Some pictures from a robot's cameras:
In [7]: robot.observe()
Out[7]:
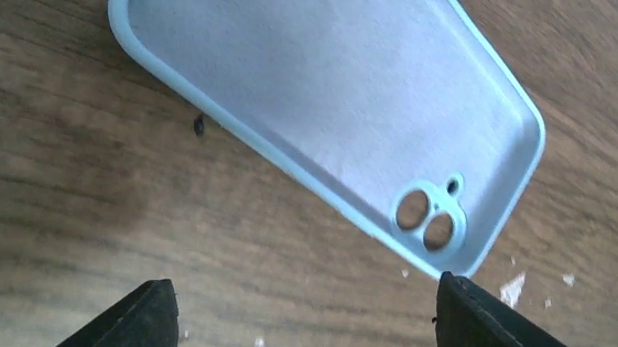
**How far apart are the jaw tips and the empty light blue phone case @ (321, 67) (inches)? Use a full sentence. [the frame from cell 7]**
Distance from the claw tips to the empty light blue phone case @ (321, 67) is estimated at 2.7 inches.

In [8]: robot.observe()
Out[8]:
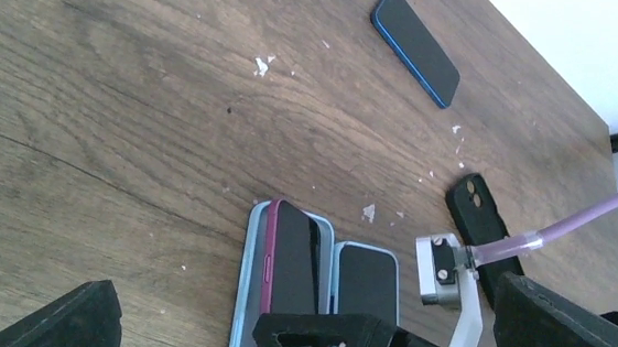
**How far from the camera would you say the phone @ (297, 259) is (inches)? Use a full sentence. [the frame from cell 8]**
The phone @ (297, 259) has a depth from the camera of 12.3 inches.

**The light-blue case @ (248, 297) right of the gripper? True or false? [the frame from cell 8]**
False.

